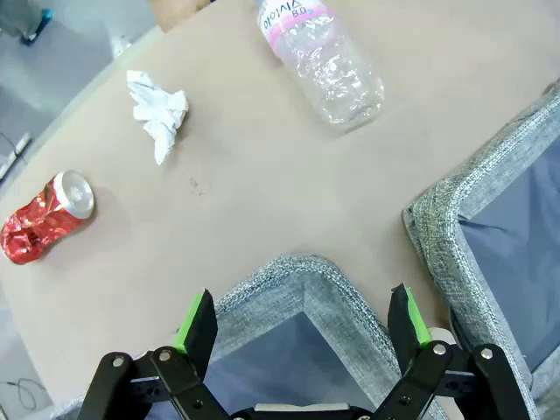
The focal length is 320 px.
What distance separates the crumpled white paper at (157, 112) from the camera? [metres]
The crumpled white paper at (157, 112) sits about 0.246 metres away.

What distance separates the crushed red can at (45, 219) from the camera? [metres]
The crushed red can at (45, 219) sits about 0.237 metres away.

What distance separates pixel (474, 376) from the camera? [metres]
Pixel (474, 376) sits about 0.079 metres away.

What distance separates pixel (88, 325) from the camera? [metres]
Pixel (88, 325) sits about 0.265 metres away.

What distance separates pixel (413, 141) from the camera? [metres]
Pixel (413, 141) sits about 0.236 metres away.

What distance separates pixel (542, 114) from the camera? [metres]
Pixel (542, 114) sits about 0.145 metres away.

